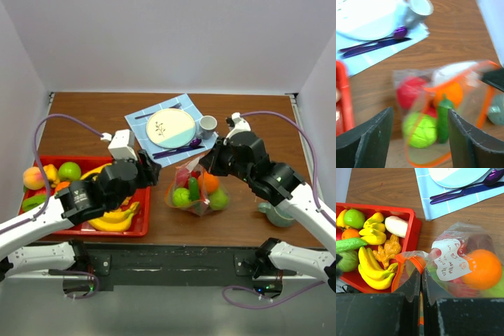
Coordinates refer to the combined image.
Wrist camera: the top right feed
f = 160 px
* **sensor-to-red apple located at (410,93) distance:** 316 mm
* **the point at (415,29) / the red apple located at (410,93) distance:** 298 mm
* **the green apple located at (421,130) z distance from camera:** 284 mm
